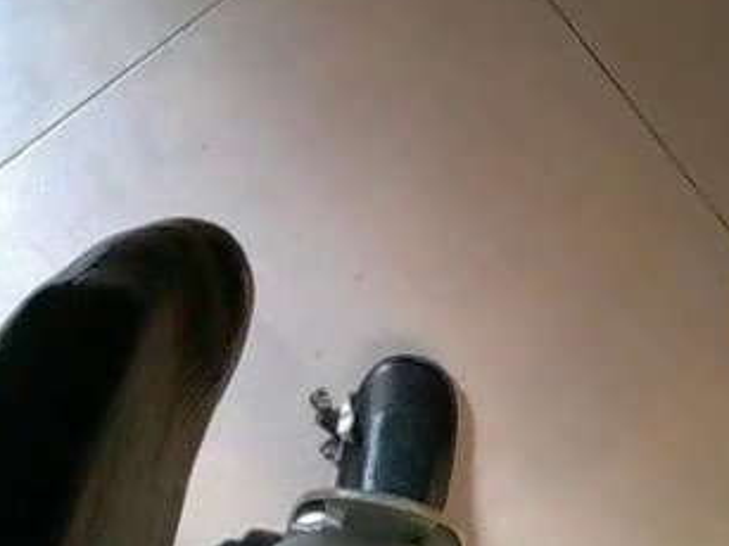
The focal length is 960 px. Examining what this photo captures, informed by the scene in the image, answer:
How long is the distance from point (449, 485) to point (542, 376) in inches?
3.77

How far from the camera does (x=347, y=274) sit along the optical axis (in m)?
0.65

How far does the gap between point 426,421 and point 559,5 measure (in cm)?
28.7

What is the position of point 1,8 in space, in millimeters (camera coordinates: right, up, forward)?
(-248, 182, 648)

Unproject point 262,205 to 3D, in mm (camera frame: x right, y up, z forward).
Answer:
(-68, 47, 648)

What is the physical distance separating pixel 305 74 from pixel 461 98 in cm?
10.7

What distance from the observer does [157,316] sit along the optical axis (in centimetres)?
7.9

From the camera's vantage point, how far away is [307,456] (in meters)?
0.66

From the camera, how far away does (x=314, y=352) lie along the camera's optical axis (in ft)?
2.15

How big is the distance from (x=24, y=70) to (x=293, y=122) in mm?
187

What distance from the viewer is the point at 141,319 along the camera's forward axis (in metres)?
0.08

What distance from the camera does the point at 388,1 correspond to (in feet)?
2.07

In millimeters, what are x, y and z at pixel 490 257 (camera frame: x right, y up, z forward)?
(85, 12, 641)

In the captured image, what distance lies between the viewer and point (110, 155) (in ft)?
2.14

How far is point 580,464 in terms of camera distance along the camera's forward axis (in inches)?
25.56

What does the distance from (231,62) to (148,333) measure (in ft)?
1.93

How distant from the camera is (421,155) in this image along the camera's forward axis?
2.094ft

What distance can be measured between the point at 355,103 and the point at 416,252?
109 millimetres
